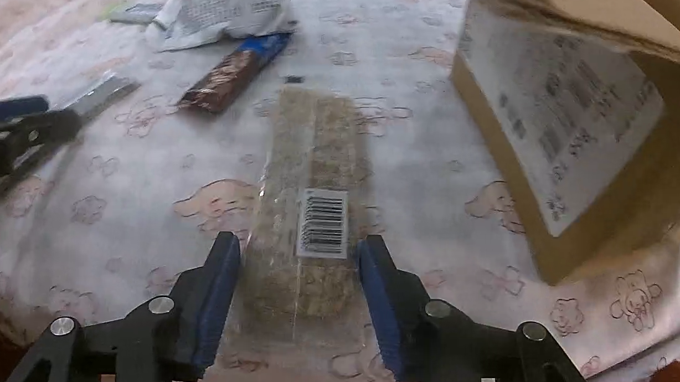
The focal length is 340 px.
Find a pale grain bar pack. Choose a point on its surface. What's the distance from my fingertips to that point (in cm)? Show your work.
Where the fingertips would meet: pixel (297, 251), depth: about 12.9 cm
Pale grain bar pack: pixel (313, 190), depth: about 14.1 cm
Forward = object depth - fingertip depth = 14.1 - 12.9 = 1.2 cm
Right of the fingertips: about 0.7 cm
Down from the fingertips: about -2.3 cm
Distance = sqrt(forward^2 + right^2 + down^2) = sqrt(1.2^2 + 0.7^2 + (-2.3)^2) = 2.7 cm
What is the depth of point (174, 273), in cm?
12.6
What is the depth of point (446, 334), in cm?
6.5
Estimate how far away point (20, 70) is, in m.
0.268
